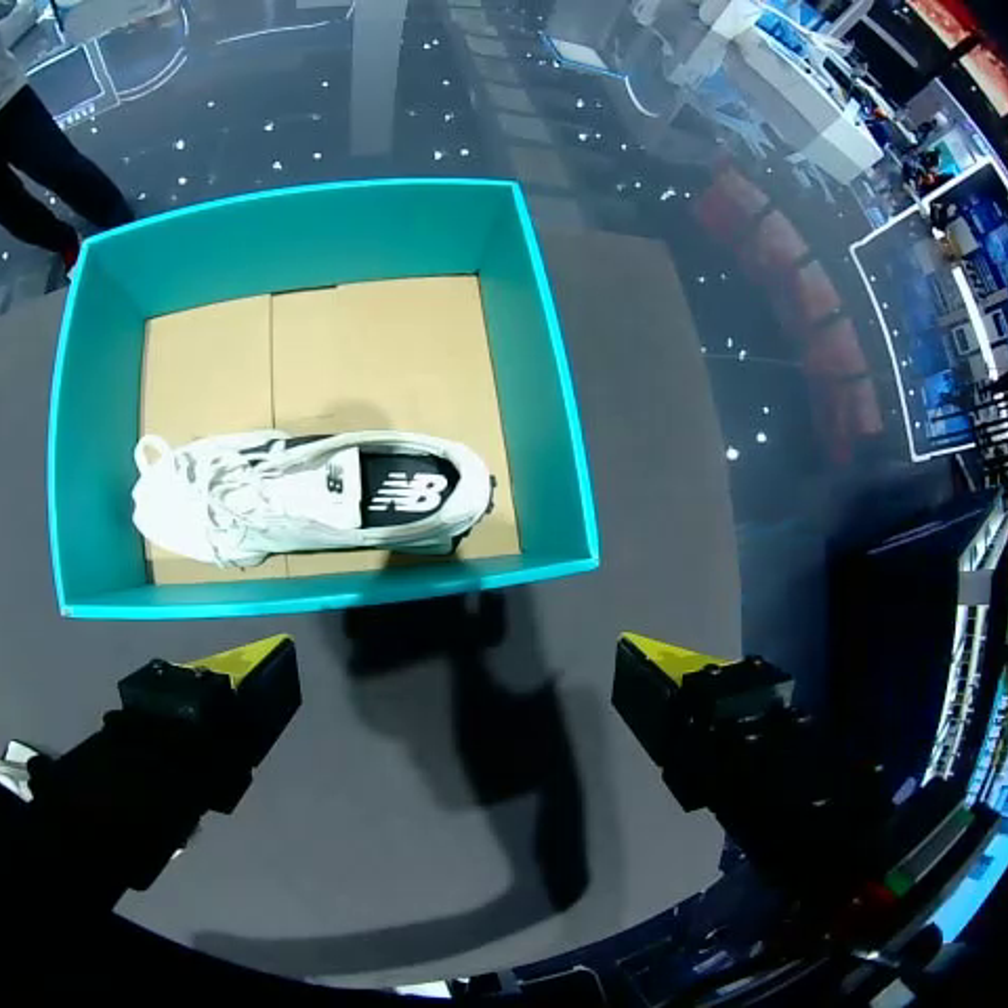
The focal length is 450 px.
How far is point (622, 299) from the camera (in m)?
0.47
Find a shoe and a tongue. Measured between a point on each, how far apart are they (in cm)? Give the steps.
Shoe: at (234, 498), depth ≈ 28.7 cm
Tongue: at (324, 494), depth ≈ 28.1 cm
Difference across the image ≈ 7.1 cm
Depth difference = 28.7 - 28.1 = 0.6 cm
Distance = sqrt(difference across the image^2 + depth difference^2) = sqrt(7.1^2 + 0.6^2) = 7.1 cm
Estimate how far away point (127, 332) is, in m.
0.32
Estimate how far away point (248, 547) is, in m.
0.30
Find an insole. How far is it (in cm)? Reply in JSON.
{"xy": [408, 488], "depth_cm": 34.0}
